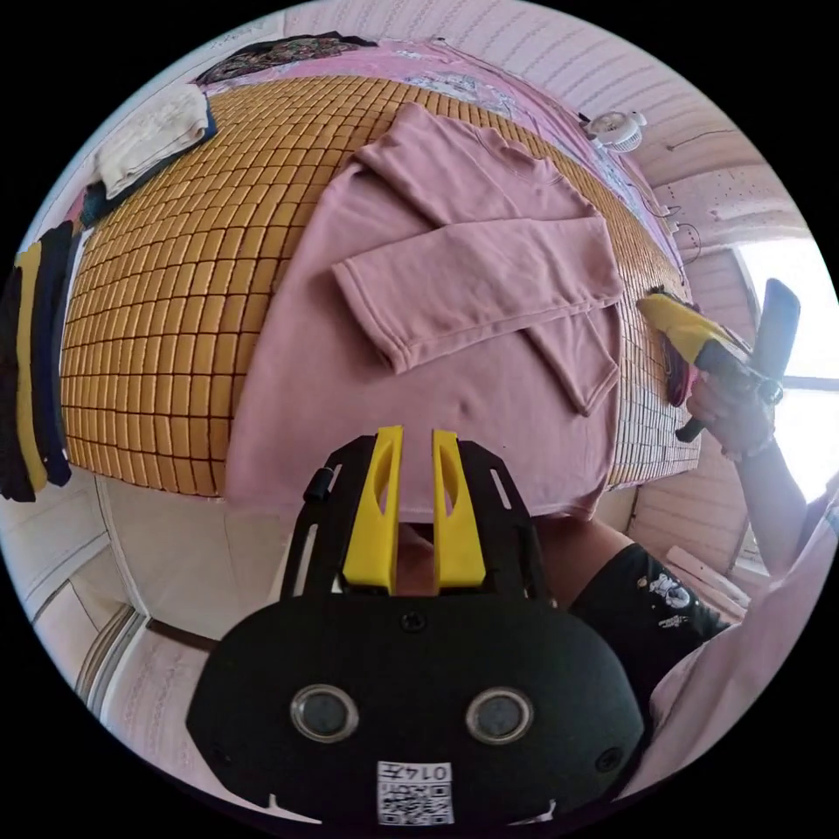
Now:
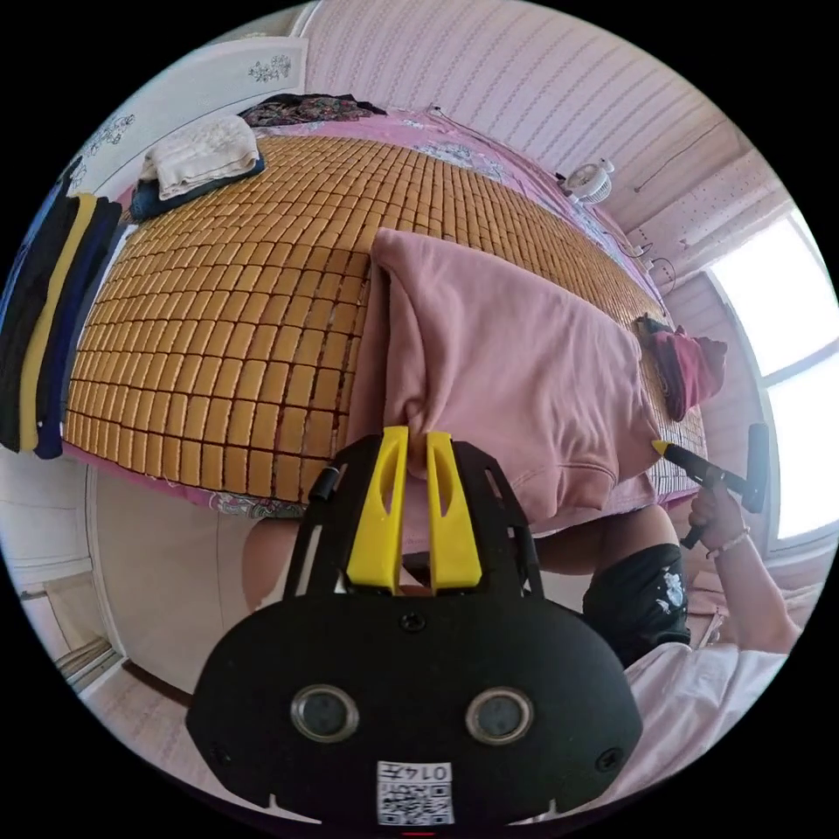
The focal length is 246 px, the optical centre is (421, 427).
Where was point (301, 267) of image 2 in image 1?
[254, 256]
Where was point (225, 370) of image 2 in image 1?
[196, 387]
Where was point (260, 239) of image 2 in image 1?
[210, 225]
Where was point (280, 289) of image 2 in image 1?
[235, 287]
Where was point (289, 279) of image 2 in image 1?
[243, 272]
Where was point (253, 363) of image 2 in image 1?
[219, 378]
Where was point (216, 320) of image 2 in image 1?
[178, 333]
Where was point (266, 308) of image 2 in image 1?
[224, 312]
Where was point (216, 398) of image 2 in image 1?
[193, 418]
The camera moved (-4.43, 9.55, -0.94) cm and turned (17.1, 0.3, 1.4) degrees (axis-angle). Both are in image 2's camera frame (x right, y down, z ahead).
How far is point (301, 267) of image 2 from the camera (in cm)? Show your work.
In image 1: (254, 256)
Lens distortion: too large to triangulate
Depth by eye ≈ 29.2 cm
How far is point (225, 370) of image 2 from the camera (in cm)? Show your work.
In image 1: (196, 387)
Lens distortion: too large to triangulate
Depth by eye ≈ 23.6 cm
